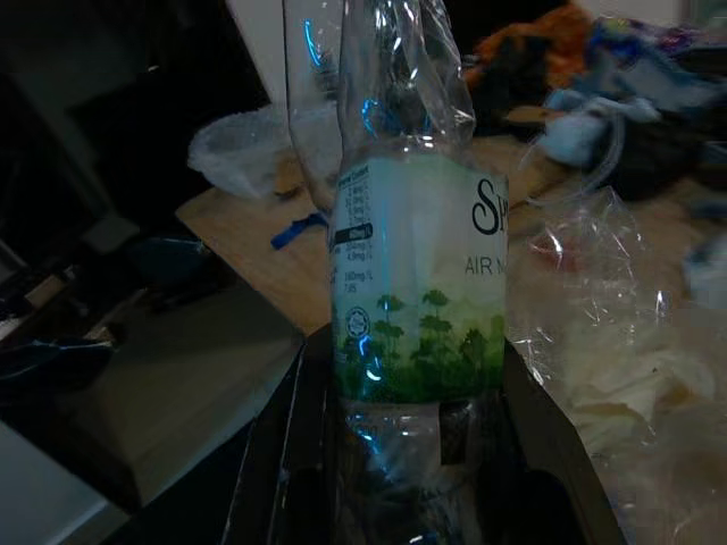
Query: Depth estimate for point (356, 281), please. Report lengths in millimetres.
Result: 69 mm
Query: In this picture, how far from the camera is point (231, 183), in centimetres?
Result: 70.8 cm
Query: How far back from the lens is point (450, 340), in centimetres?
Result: 6.7 cm
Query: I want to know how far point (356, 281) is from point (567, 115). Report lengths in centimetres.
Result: 52.4 cm
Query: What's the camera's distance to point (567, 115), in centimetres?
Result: 50.9 cm
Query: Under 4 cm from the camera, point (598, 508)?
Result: no
